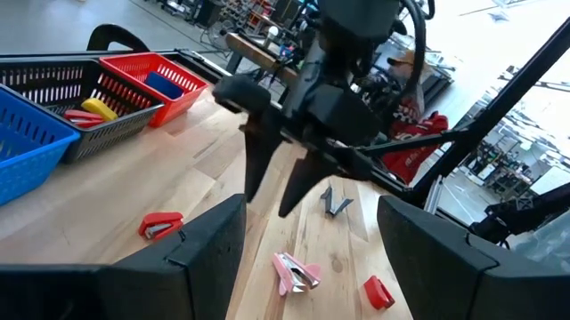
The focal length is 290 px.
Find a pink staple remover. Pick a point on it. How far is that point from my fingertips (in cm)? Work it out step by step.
Where the fingertips would meet: pixel (313, 213), depth: about 11.0 cm
Pink staple remover: pixel (297, 275), depth: about 31.7 cm
Forward = object depth - fingertip depth = 31.7 - 11.0 = 20.7 cm
Right of the fingertips: about 0.2 cm
Down from the fingertips: about 10.4 cm
Total distance = sqrt(forward^2 + right^2 + down^2) = sqrt(20.7^2 + 0.2^2 + 10.4^2) = 23.2 cm
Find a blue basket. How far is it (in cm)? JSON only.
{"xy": [36, 138], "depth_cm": 25.1}
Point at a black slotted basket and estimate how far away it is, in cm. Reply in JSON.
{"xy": [58, 84], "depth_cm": 33.5}
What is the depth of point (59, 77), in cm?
33.4
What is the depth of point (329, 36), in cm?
25.7
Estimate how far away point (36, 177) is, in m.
0.233
